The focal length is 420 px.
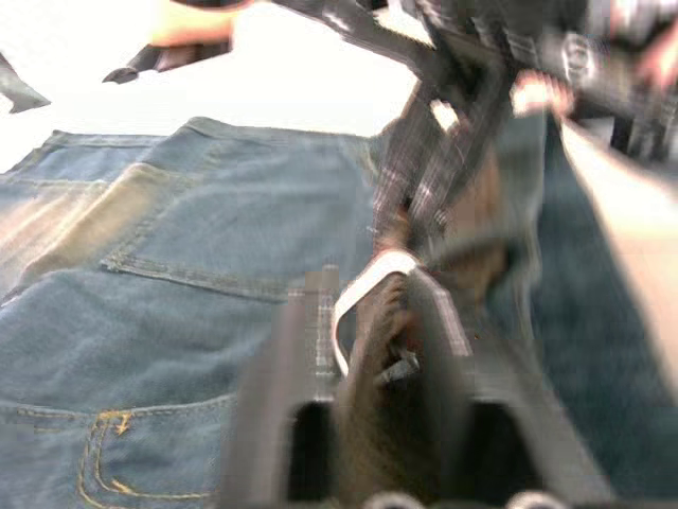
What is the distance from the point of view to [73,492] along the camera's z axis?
0.157 metres

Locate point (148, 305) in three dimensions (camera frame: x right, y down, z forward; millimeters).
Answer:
(-104, 29, 225)

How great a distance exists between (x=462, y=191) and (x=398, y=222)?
30mm

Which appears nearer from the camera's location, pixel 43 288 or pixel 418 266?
pixel 418 266

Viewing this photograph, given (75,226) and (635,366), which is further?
(75,226)

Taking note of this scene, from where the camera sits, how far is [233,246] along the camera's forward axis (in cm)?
25.3

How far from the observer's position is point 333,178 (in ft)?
0.937

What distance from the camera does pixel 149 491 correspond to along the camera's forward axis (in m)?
0.152

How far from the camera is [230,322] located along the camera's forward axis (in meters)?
0.207

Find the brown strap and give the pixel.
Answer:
(373, 349)

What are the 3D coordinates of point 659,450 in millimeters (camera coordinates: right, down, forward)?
(99, 61, 127)

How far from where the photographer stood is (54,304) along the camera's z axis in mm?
231

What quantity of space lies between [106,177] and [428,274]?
35.1cm

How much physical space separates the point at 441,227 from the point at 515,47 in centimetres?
5.7

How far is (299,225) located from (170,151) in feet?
0.552

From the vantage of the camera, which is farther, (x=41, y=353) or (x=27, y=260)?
(x=27, y=260)

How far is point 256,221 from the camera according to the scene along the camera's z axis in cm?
26.8

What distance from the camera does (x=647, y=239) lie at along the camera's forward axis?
0.628 ft
